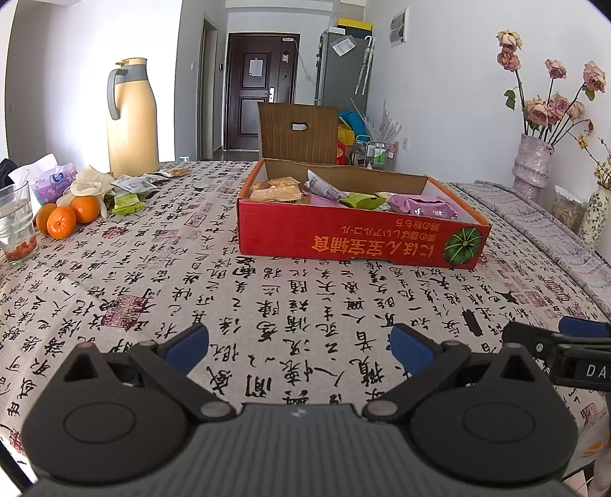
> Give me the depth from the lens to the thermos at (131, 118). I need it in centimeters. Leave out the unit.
52.6
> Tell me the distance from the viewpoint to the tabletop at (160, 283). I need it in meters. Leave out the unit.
0.273
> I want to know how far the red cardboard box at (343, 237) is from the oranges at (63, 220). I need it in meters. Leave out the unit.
0.404
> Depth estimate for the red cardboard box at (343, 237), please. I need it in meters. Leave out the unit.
0.319
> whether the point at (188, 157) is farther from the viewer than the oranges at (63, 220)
Yes
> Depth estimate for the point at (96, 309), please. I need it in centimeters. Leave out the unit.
22.3
